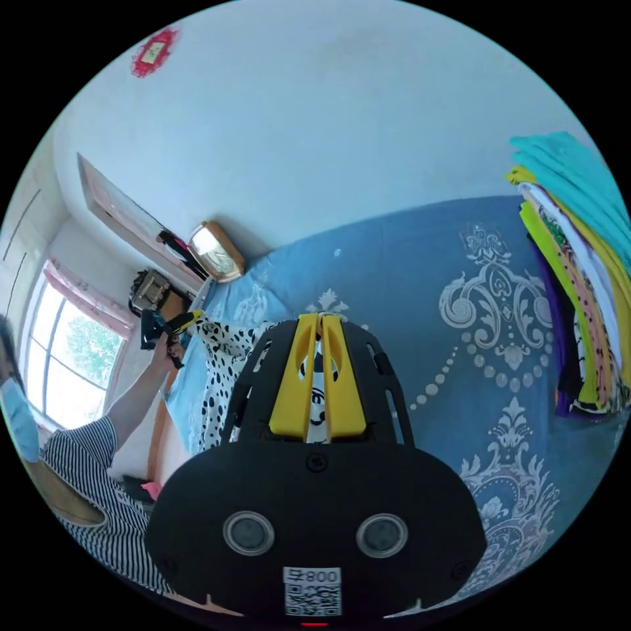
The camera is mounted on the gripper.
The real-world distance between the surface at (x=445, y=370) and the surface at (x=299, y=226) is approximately 82.5 centimeters.
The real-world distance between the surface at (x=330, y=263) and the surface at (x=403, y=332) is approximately 37.8 centimeters.
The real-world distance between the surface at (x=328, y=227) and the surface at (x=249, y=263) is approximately 63.5 centimeters.
